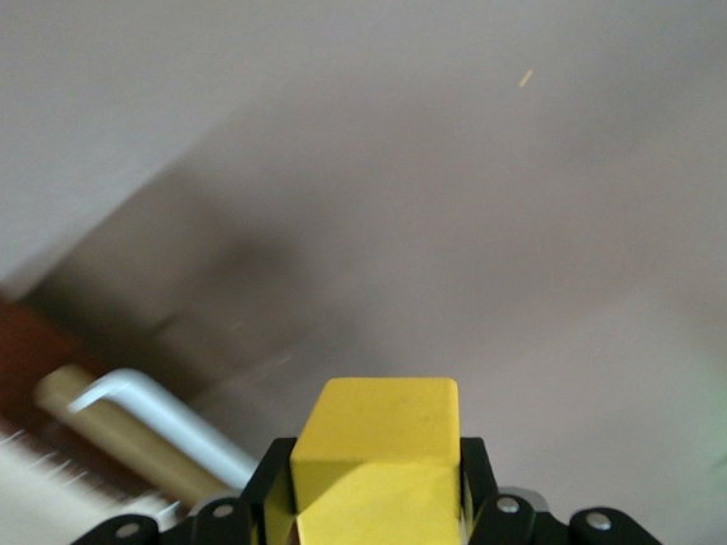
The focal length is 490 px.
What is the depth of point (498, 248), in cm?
41.6
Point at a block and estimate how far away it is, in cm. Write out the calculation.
Location: (377, 451)
Opposite edges: (293, 481), (458, 481)
Apparent size = 458 - 293 = 165 px
Actual size ≈ 4.6 cm
Depth = focal length · actual size / apparent size = 490 · 4.6 / 165 = 13.7 cm
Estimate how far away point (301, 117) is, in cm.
35.8
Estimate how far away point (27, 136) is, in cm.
35.7
